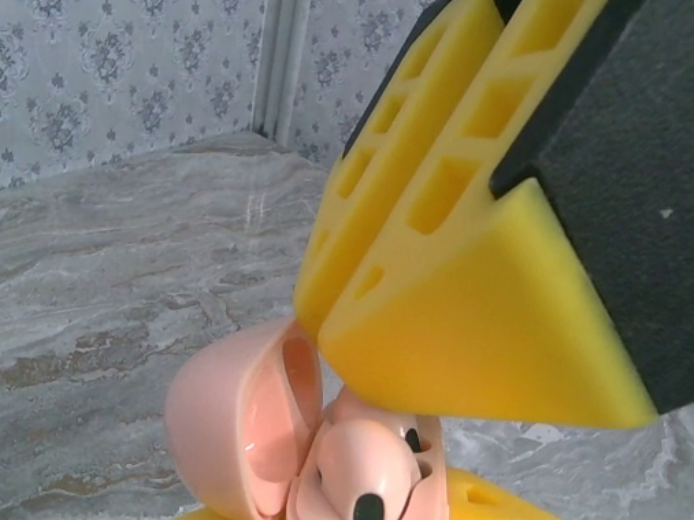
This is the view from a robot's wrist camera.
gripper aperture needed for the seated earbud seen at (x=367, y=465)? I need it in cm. 1.2 cm
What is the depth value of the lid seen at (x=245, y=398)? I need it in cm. 6.2 cm
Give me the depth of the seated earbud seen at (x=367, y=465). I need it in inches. 2.5 in
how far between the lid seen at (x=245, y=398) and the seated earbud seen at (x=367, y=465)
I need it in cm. 1.6 cm
